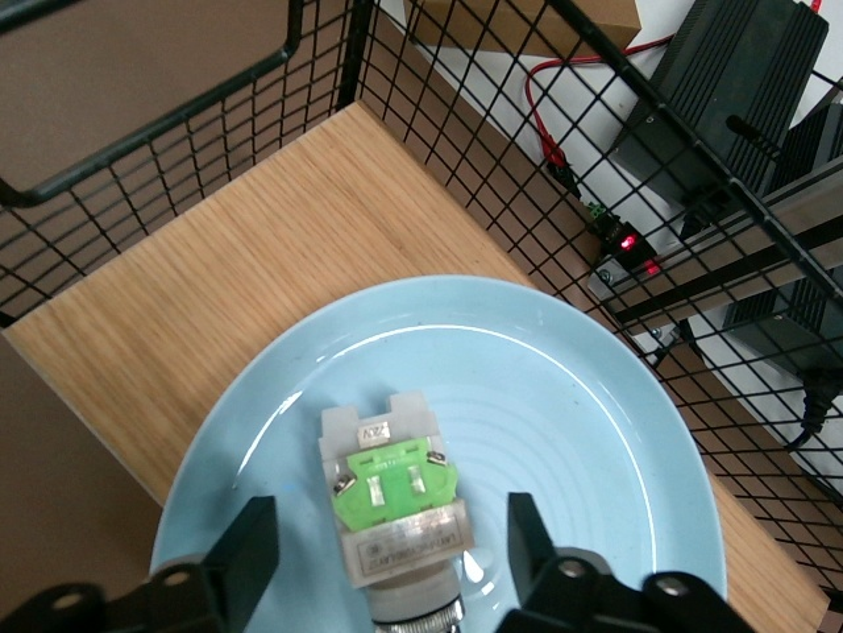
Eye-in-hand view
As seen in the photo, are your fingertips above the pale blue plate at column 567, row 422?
No.
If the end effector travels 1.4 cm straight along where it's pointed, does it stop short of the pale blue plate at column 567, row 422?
Yes.
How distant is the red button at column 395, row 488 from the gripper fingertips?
25 mm, roughly.
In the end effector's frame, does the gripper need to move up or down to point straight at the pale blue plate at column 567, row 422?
You'd move up.
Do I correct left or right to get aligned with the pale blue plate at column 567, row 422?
It's right for the pale blue plate at column 567, row 422.
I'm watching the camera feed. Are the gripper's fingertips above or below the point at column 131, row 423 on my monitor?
In the image, the gripper's fingertips are below the point at column 131, row 423.
